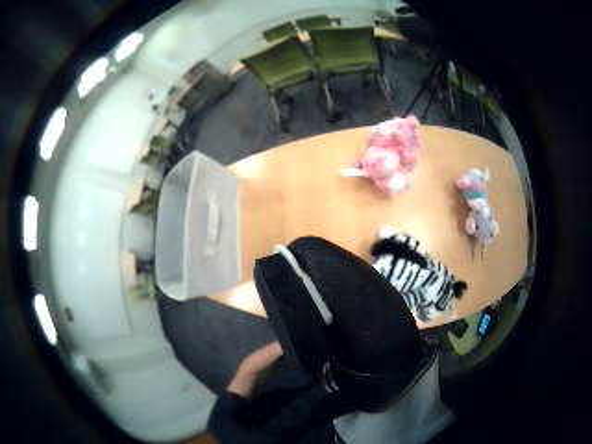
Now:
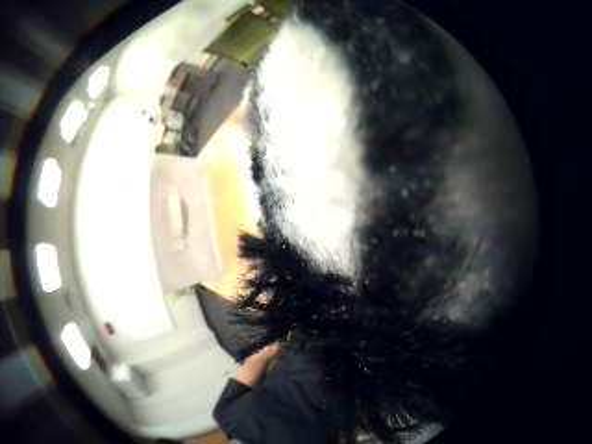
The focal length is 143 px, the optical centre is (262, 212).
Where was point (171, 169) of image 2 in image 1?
[212, 172]
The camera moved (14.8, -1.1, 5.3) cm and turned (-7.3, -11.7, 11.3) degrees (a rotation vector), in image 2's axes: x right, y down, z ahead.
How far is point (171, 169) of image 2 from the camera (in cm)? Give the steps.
In image 1: (212, 172)
Lens distortion: too large to triangulate
Depth by eye ≈ 30.0 cm
